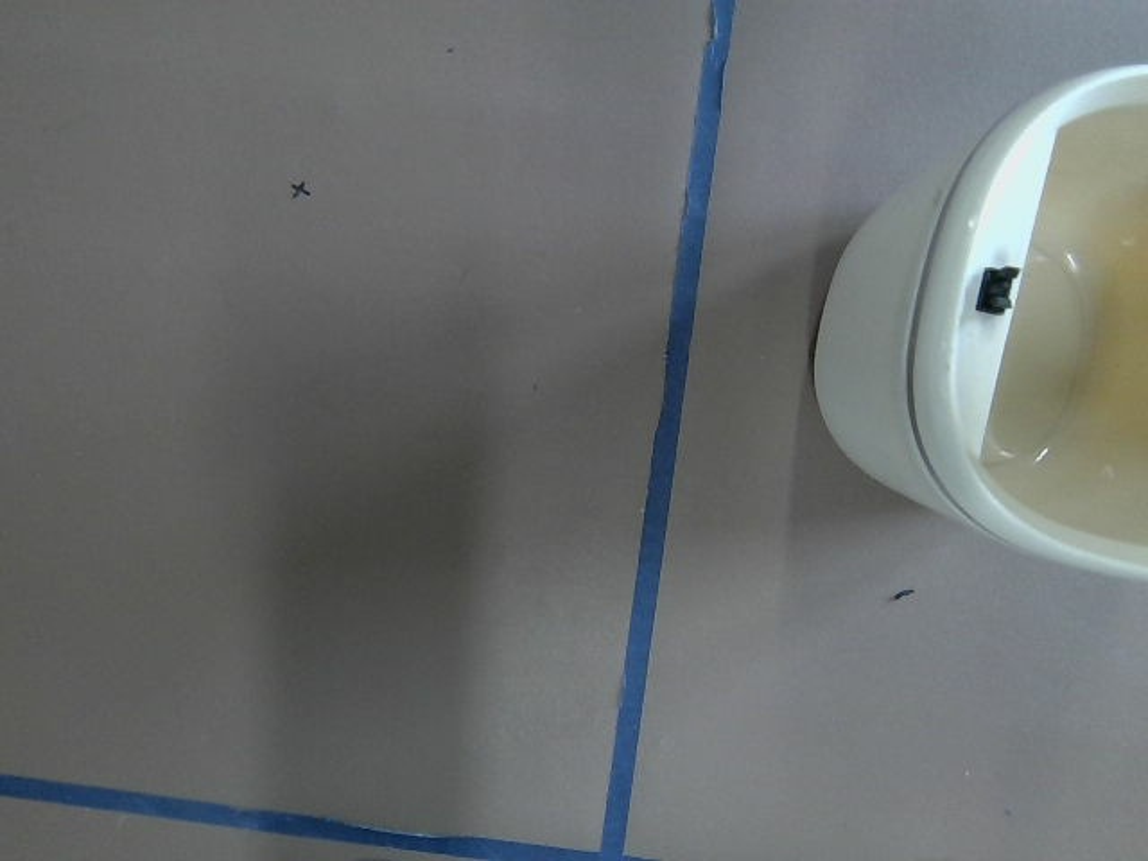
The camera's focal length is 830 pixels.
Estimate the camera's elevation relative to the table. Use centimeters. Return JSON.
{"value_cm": 35.4}
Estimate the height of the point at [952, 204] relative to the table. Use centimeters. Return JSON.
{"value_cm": 12.9}
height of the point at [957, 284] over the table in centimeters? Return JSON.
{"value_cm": 13.4}
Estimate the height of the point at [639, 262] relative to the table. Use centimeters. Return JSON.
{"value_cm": 0.0}
